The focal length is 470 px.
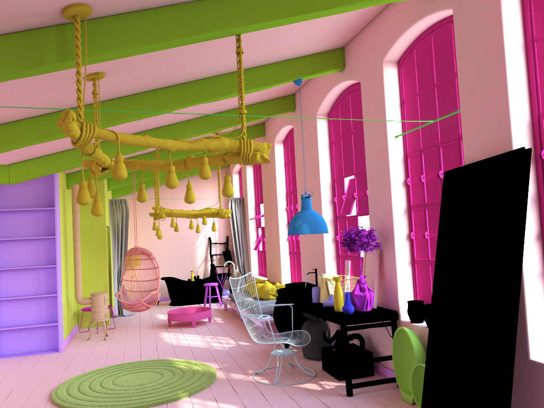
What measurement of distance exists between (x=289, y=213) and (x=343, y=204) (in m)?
2.64

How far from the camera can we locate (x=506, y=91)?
3546 millimetres

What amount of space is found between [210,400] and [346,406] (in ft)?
4.66

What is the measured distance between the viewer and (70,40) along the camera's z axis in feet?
11.0

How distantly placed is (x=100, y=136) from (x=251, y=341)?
206 inches

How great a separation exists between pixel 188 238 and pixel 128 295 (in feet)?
7.47

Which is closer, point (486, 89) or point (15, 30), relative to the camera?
point (15, 30)

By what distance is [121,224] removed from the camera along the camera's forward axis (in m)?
11.4

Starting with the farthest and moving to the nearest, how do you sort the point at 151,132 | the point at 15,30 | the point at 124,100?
1. the point at 151,132
2. the point at 124,100
3. the point at 15,30

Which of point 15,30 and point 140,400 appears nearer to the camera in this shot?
point 15,30

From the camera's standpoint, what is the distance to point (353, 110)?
6.52m

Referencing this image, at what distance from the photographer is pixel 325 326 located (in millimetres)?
6415

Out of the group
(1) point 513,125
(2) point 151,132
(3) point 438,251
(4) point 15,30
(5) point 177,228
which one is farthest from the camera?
(5) point 177,228

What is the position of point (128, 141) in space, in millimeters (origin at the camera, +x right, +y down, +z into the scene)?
(-1010, -477, 3313)

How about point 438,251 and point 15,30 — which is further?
point 438,251

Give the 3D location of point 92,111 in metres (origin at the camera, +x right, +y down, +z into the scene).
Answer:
(-2.01, -1.10, 5.29)

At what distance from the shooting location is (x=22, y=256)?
25.5 ft

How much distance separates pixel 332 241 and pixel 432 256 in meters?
2.43

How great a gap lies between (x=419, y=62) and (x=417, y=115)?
21.4 inches

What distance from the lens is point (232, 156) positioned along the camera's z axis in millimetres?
3836

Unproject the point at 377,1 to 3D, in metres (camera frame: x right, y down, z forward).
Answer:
(0.93, -1.82, 4.14)

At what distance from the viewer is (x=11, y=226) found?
7.74 meters

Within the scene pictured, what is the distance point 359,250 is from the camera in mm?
5197
